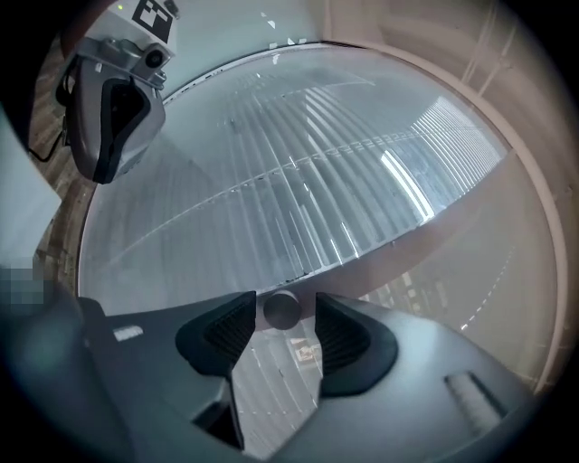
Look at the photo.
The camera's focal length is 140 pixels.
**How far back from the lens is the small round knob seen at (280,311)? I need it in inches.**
3.8 in

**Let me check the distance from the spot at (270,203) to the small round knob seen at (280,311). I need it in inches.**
5.1 in

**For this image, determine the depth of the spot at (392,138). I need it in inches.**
7.3 in

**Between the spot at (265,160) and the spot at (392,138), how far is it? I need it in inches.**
9.1 in

